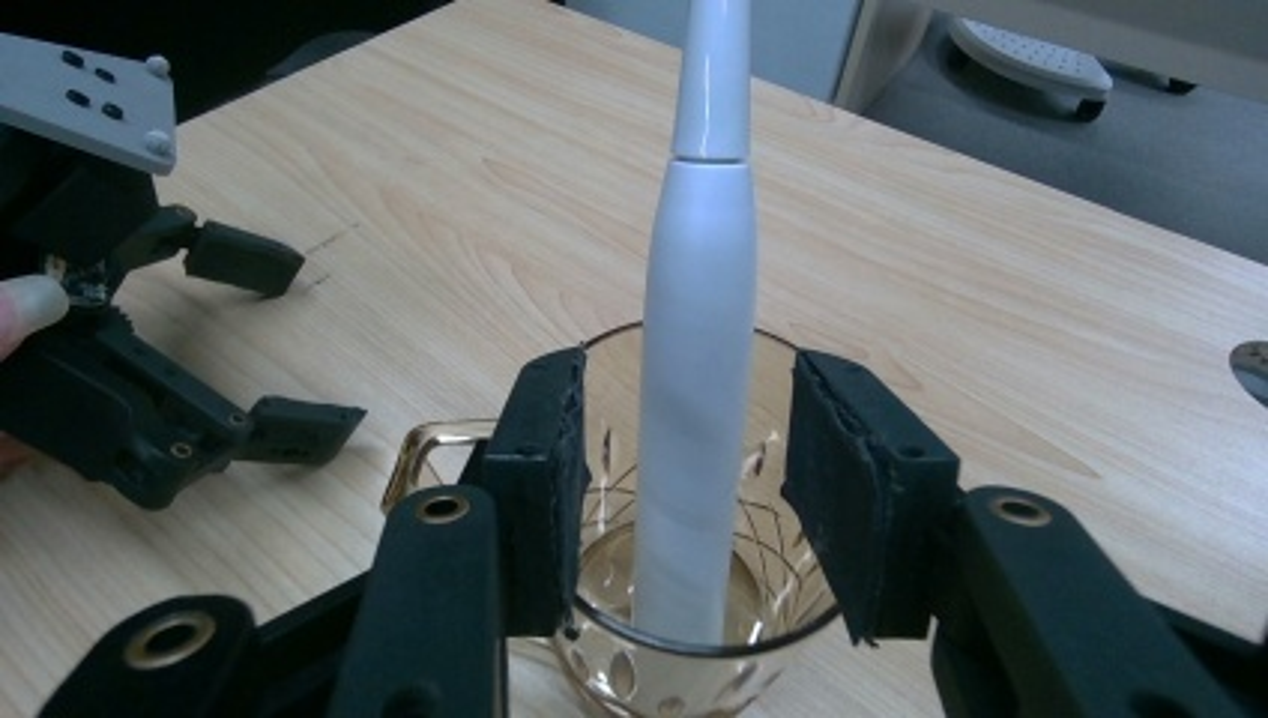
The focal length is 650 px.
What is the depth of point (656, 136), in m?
0.385
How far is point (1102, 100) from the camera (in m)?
1.458
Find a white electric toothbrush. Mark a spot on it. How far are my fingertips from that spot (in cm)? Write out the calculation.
Where the fingertips would meet: pixel (684, 396), depth ≈ 11.2 cm
White electric toothbrush: pixel (701, 261), depth ≈ 12.3 cm
Ahead = object depth - fingertip depth = 12.3 - 11.2 = 1.1 cm
Right of the fingertips ≈ 0.4 cm
Down from the fingertips ≈ -2.5 cm
Total distance = √(ahead² + right² + down²) = √(1.1² + 0.4² + (-2.5)²) = 2.8 cm
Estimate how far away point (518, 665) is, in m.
0.199
